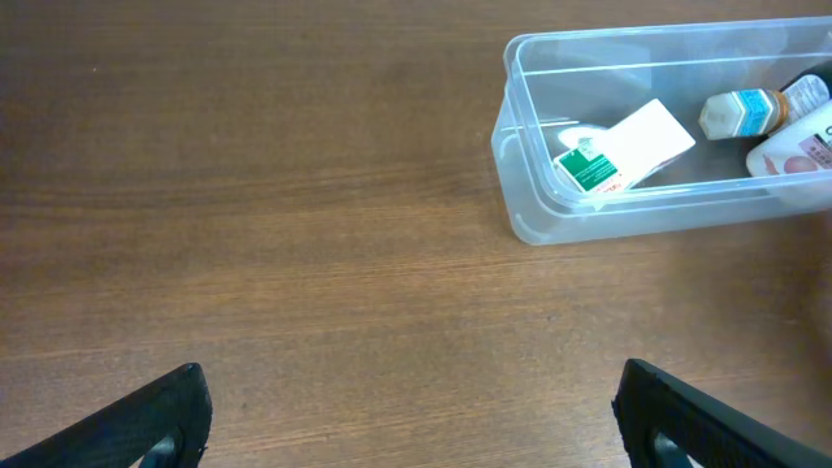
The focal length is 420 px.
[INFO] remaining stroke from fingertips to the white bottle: 26.4 centimetres
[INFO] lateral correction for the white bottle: right
